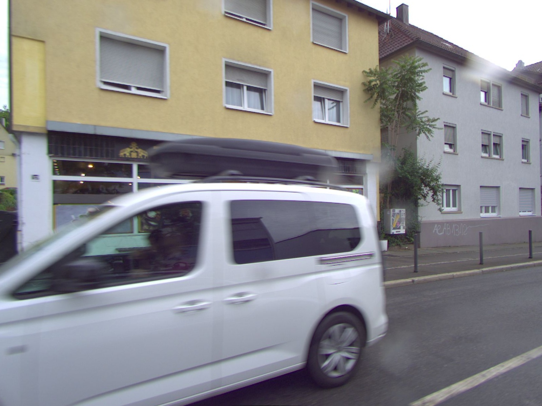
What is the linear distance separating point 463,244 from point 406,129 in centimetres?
670

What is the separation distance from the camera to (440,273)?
7980 millimetres

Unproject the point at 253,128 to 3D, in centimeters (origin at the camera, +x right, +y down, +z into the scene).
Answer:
(-58, -235, 1092)

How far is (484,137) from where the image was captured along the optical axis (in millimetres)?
19079

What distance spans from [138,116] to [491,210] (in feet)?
64.2

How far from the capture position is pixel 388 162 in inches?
574

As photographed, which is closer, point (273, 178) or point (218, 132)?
point (273, 178)

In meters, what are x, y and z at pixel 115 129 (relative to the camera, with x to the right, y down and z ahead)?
(-4.02, -1.83, 8.59)

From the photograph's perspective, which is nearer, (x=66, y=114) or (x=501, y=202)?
(x=66, y=114)

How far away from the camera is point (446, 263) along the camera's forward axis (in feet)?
30.6

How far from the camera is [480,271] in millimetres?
8617

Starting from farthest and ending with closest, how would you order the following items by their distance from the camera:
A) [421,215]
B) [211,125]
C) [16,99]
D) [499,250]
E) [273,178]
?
[421,215] > [499,250] > [211,125] > [16,99] > [273,178]

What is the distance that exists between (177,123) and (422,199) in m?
11.8

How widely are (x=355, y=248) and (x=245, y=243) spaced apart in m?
1.07

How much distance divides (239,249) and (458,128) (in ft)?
59.6

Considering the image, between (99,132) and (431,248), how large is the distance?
42.2ft

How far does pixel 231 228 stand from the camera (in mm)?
2899

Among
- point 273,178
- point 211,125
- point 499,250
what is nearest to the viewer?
point 273,178

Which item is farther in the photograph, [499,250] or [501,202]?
[501,202]

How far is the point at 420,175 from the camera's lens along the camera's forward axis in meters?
14.9

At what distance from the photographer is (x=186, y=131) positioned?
9688 millimetres

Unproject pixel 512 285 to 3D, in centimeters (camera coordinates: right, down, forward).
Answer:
(506, 166, 703)

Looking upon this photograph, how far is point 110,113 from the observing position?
28.5 feet
